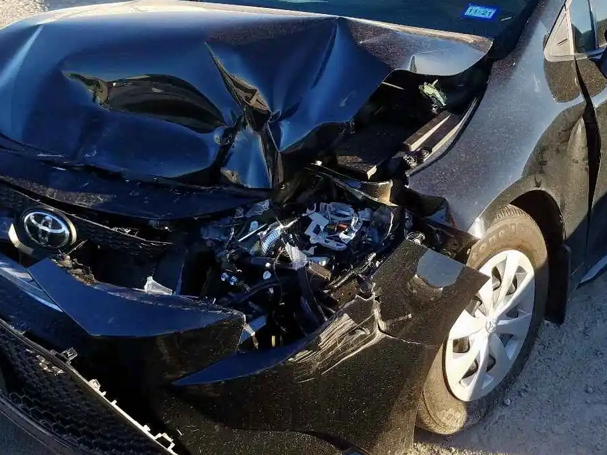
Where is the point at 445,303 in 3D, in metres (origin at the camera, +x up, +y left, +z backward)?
(-0.23, -0.42, -2.50)

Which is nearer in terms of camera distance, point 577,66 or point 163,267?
point 163,267

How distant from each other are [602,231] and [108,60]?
1994mm

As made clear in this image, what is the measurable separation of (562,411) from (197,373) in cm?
156

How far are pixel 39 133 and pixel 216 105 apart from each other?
2.00 ft

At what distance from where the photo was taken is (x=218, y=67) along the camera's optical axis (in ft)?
8.66

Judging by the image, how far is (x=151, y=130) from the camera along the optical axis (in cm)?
268

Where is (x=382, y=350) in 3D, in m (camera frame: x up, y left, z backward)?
(-0.34, -0.22, -2.39)

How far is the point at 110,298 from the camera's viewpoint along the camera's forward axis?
7.27ft

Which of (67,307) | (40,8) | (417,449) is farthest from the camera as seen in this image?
(40,8)

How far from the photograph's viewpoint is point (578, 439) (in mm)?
2968

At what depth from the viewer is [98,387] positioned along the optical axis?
2.23 meters

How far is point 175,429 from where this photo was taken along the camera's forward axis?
7.50ft

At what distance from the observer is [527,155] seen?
2.77 m

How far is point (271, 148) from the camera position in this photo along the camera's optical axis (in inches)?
98.9

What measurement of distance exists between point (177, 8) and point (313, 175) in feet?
3.67

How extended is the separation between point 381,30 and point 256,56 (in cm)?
42

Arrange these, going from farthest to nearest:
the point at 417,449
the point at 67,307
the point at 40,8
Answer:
the point at 40,8 > the point at 417,449 > the point at 67,307

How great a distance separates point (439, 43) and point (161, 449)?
1479mm

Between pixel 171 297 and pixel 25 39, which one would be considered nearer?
pixel 171 297

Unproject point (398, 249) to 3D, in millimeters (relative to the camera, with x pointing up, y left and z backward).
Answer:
(-63, -270, -2395)

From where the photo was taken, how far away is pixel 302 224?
2.50 meters
